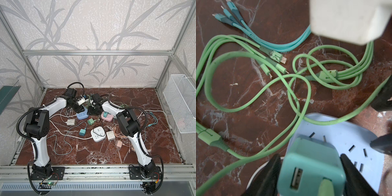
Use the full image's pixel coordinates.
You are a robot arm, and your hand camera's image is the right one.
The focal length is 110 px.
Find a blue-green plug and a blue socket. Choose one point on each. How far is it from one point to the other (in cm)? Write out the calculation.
Blue-green plug: at (312, 171), depth: about 6.7 cm
Blue socket: at (340, 132), depth: about 11.2 cm
Gap across the image: about 3.1 cm
Depth gap = 11.2 - 6.7 = 4.5 cm
Straight-line distance = sqrt(gap across the image^2 + depth gap^2) = sqrt(3.1^2 + 4.5^2) = 5.5 cm
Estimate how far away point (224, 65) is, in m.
0.158
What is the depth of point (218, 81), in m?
0.157
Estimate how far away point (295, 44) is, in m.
0.145
